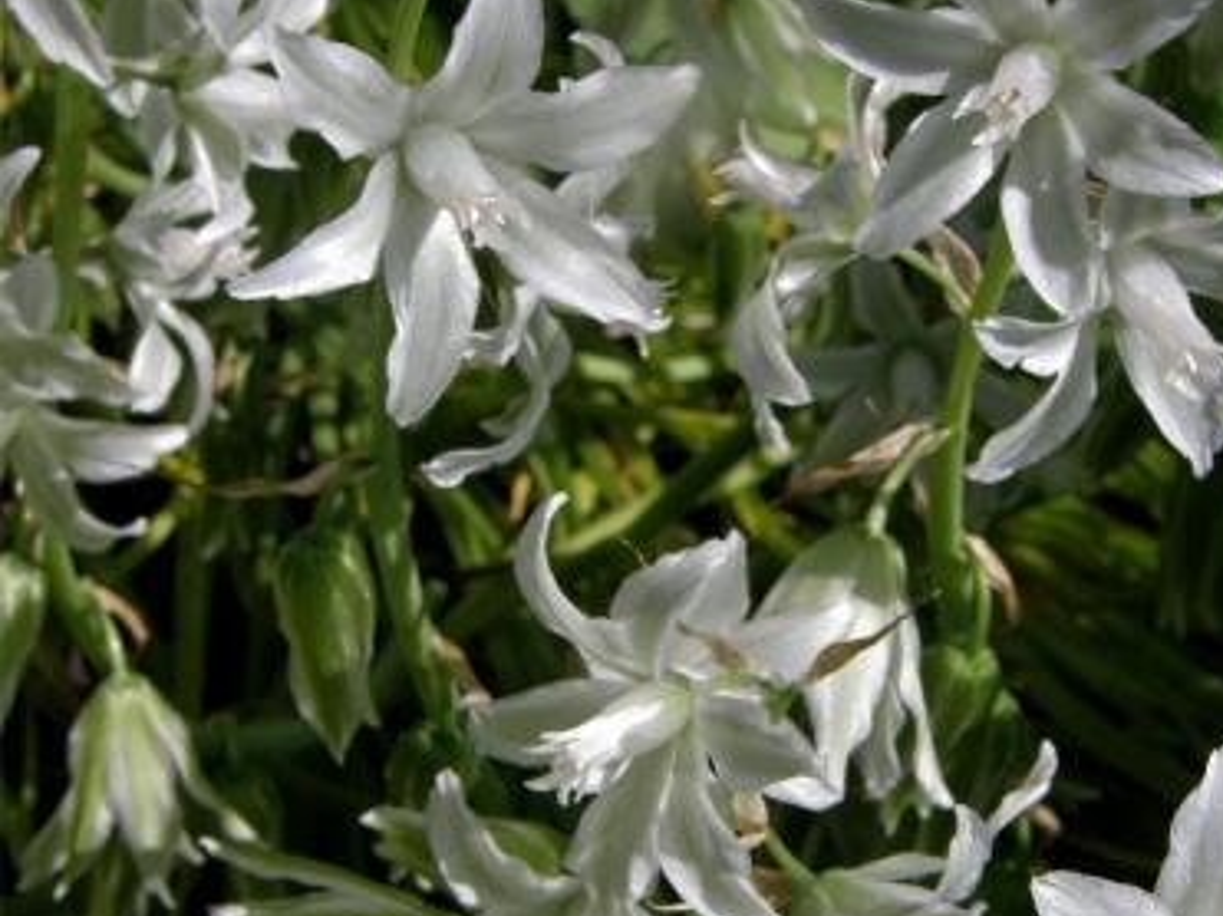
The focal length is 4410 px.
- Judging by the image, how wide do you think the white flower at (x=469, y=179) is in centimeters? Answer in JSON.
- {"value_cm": 5.2}
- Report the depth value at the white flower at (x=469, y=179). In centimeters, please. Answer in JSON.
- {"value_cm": 48.1}
